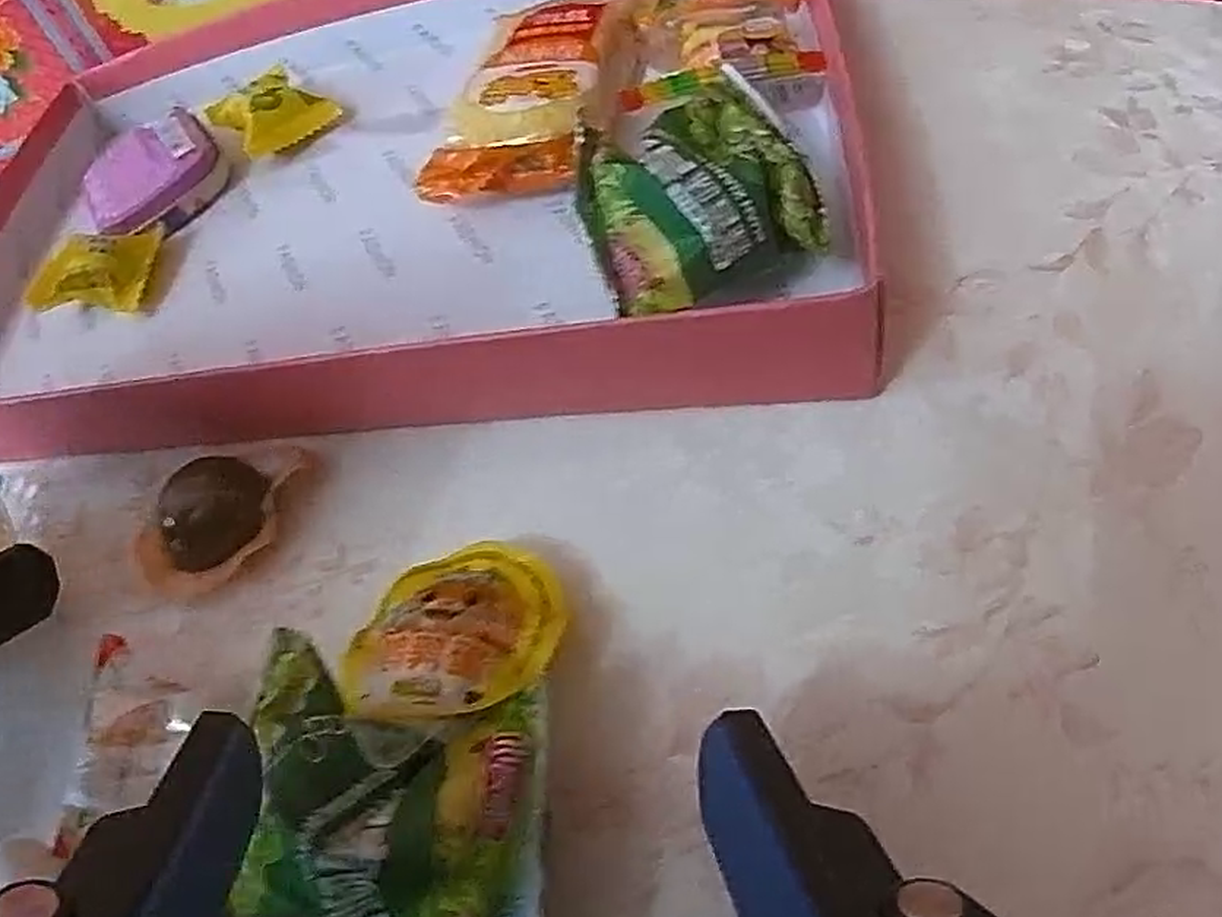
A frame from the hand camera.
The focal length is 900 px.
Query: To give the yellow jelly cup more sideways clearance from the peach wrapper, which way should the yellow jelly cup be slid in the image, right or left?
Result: right
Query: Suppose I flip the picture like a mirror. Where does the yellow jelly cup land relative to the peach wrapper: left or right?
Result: left
